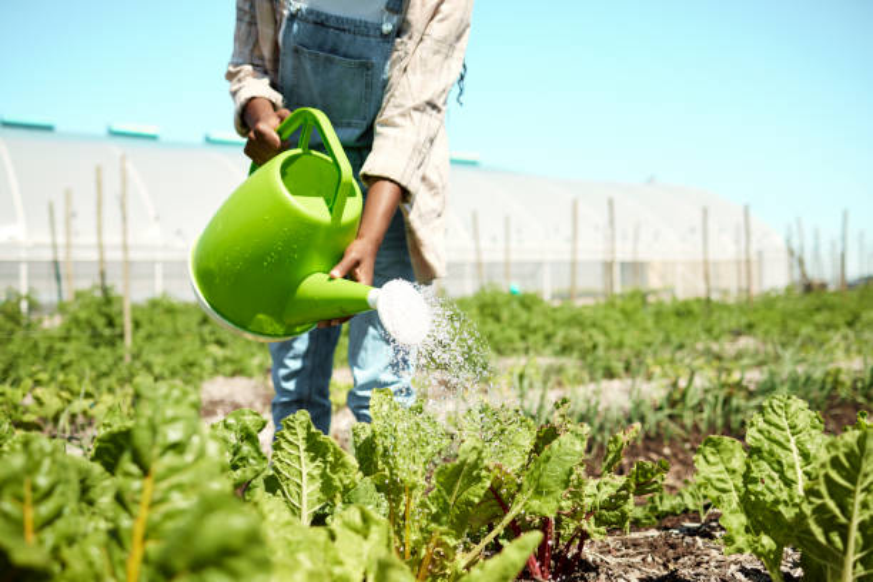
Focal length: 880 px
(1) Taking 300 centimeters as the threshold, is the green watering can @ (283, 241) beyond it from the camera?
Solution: No.
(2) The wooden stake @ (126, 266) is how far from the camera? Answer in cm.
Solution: 436
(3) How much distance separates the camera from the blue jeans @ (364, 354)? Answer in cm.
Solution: 166
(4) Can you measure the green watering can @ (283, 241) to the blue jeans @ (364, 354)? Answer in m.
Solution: 0.43
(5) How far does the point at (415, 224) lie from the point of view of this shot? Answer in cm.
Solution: 157
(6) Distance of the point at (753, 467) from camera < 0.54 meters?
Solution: No.
